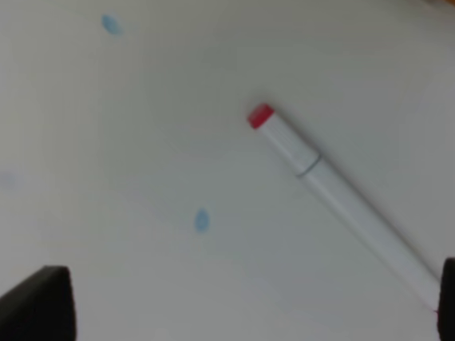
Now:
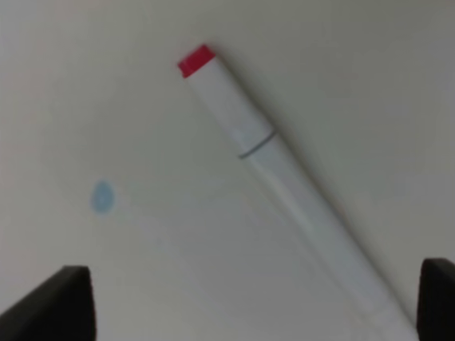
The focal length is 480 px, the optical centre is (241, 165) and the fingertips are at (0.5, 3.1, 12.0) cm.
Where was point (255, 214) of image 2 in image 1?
[314, 218]
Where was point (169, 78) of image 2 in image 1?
[241, 129]
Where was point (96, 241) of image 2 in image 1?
[196, 255]
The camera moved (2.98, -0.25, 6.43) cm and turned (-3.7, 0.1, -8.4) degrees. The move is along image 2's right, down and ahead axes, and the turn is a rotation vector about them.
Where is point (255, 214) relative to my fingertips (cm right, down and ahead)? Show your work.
Match in image 1: (314, 218)
Lens distortion: small
With the camera's turn undone = (314, 218) rotated by (3.7, -0.1, 8.4) degrees = (307, 197)
Parallax in x = 307 - 255 = 52 px
Pixels from centre = 307 - 241 = 66 px
Depth = (focal length * move right - pixels from centre * move ahead) / parallax = (480 * 2.98 - 66 * 6.43) / 52 = (1430.4 - 424.38) / 52 = 1006.02 / 52 = 19.3 cm
Right of the camera = (x - centre x) * depth / focal length = (255 - 241) * 19.3 / 480 = 0.6 cm
Down from the camera = (y - centre y) * depth / focal length = (214 - 165) * 19.3 / 480 = 2.0 cm
Offset = (right, down, depth) - fingertips = (0.6, 2.0, 19.3) - (0.5, 3.1, 12.0) = (0.1, -1.1, 7.3) cm
Is that point where the fingertips would close? no
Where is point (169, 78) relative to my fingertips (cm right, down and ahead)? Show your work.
Match in image 1: (241, 129)
Lens distortion: small
With the camera's turn undone = (241, 129) rotated by (3.7, -0.1, 8.4) degrees = (248, 98)
Parallax in x = 248 - 169 = 79 px
Pixels from centre = 248 - 241 = 7 px
Depth = (focal length * move right - pixels from centre * move ahead) / parallax = (480 * 2.98 - 7 * 6.43) / 79 = (1430.4 - 45.01) / 79 = 1385.39 / 79 = 17.5 cm
Right of the camera = (x - centre x) * depth / focal length = (169 - 241) * 17.5 / 480 = -2.6 cm
Down from the camera = (y - centre y) * depth / focal length = (78 - 165) * 17.5 / 480 = -3.2 cm
Offset = (right, down, depth) - fingertips = (-2.6, -3.2, 17.5) - (0.5, 3.1, 12.0) = (-3.1, -6.3, 5.5) cm
Is that point where the fingertips would close? no
